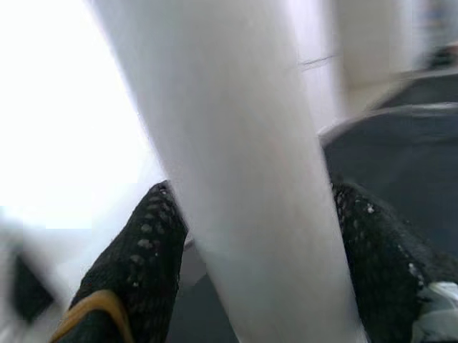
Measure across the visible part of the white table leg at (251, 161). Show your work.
Actual size ≈ 3.1 cm
Edge pixels: (175, 194), (315, 134)
Apparent size = √((315 − 175)² + (194 − 134)²) = 152 px
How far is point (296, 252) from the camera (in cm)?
5.7
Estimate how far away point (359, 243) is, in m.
0.065
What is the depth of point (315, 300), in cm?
6.1
